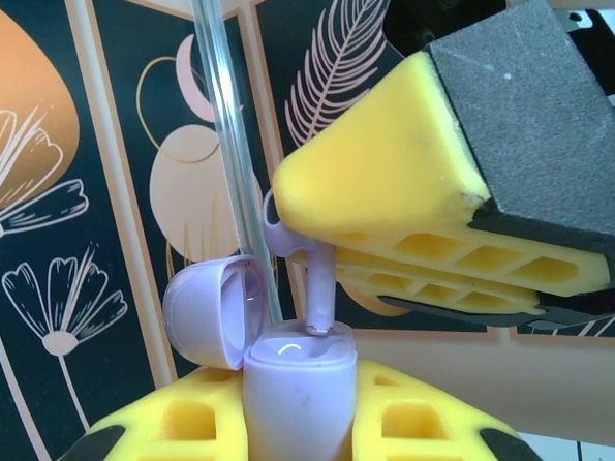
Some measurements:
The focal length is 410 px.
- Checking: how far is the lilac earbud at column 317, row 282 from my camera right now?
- 87 mm.
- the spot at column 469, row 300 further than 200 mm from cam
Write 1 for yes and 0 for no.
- 0
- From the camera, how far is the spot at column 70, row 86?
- 547 mm.
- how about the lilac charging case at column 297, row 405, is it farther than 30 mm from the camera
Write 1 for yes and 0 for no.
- 1
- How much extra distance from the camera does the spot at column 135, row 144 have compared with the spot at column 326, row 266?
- 540 mm.
